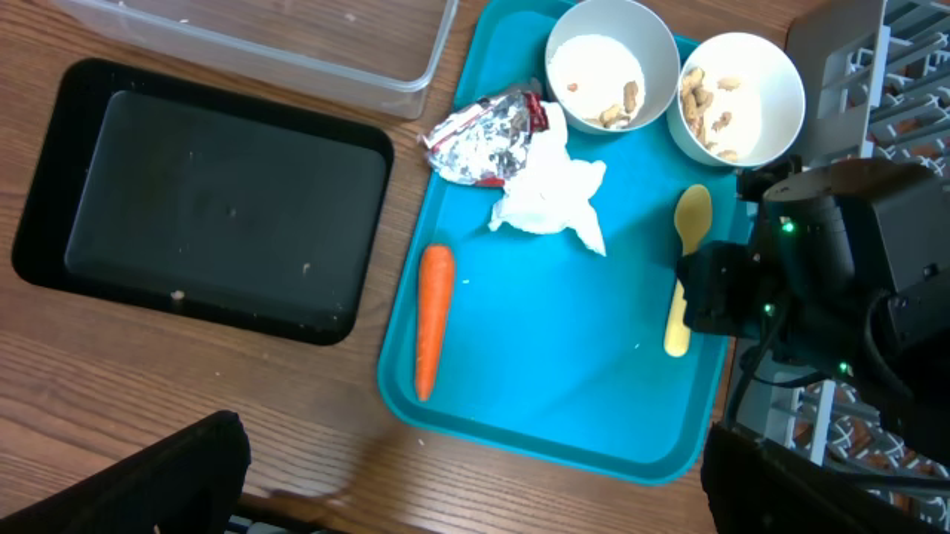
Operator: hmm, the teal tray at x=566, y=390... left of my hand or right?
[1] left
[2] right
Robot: 2
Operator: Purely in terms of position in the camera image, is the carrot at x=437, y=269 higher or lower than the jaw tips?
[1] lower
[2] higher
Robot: 2
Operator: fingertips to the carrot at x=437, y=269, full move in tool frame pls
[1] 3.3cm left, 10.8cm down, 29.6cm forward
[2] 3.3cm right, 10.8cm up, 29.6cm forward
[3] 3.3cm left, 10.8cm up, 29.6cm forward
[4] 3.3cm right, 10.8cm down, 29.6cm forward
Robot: 1
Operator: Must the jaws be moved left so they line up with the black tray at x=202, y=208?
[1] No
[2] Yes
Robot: 2
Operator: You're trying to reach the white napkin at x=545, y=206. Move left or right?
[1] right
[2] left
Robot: 1
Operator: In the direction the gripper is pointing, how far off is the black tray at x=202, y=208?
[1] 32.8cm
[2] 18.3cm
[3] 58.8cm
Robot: 1
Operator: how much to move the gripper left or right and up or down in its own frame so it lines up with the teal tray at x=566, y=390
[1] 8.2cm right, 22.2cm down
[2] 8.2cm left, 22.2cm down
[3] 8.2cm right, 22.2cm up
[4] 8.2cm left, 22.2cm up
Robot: 1
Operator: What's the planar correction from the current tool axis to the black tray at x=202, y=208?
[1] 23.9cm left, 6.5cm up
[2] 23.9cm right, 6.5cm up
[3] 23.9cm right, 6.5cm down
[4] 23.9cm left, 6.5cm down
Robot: 4
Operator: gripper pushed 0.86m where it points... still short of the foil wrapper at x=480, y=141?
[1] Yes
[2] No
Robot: 2
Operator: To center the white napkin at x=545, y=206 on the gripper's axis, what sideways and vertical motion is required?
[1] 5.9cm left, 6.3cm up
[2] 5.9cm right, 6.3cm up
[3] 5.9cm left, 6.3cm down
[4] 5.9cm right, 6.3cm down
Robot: 4
